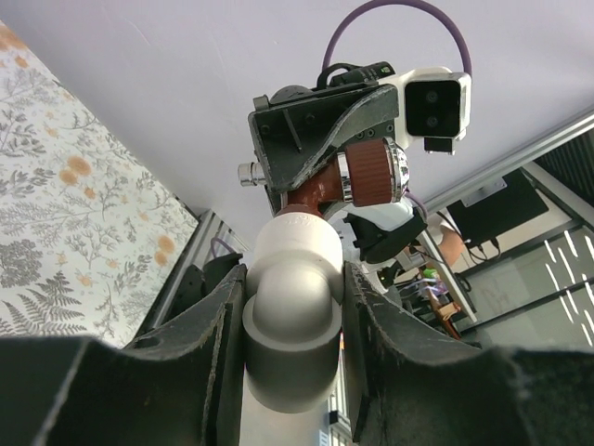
The spot at pixel (232, 141) is how far from the camera in m? Return JSON.
Answer: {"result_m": 0.806}
What is the distance between the camera and the spot at pixel (350, 59) in m? Return JSON.
Answer: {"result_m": 0.711}
Which of the spot at pixel (106, 222) and the spot at pixel (223, 307) is at the front, depth-wise? Return JSON.
Answer: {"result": "spot at pixel (223, 307)"}
The spot at pixel (157, 183) is how far from the camera in m? Return JSON.
Answer: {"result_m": 0.779}
I want the depth gap: how far behind the spot at pixel (115, 317) is the spot at pixel (484, 107) in m? Return JSON.
Answer: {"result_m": 0.216}
I'd like to know the distance between the spot at pixel (115, 317) and the spot at pixel (484, 107). Answer in m. Return JSON.
Answer: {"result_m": 0.788}
how far the spot at pixel (157, 183) from the spot at pixel (232, 141)
Answer in m. Return JSON.
Answer: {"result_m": 0.185}
